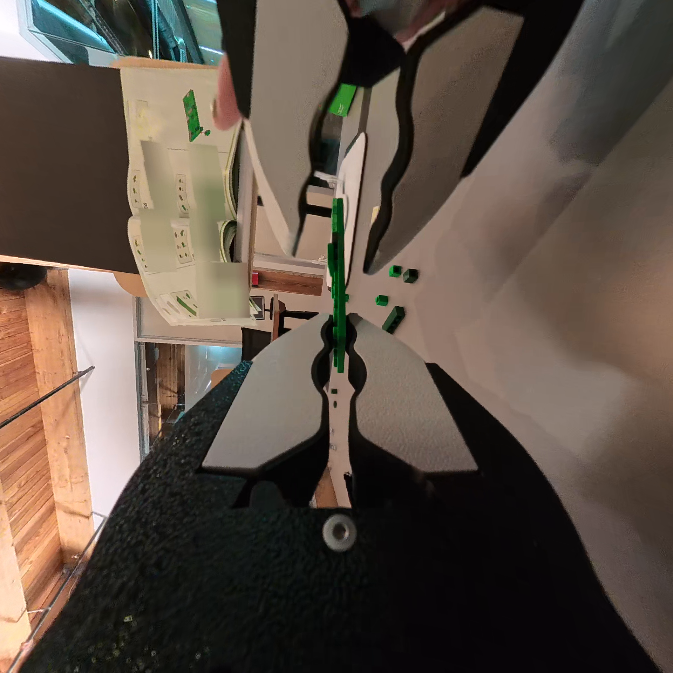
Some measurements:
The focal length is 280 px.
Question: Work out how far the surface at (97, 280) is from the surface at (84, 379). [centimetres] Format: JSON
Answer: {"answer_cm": 130.4}

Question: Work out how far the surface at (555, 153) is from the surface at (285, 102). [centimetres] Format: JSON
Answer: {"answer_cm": 11.7}

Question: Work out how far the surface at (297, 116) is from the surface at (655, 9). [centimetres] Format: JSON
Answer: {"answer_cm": 12.3}

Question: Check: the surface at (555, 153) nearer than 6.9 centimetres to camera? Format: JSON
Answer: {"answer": false}

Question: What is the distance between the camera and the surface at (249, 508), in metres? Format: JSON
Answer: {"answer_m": 0.055}

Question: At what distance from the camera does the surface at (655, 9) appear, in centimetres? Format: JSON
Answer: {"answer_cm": 9.3}

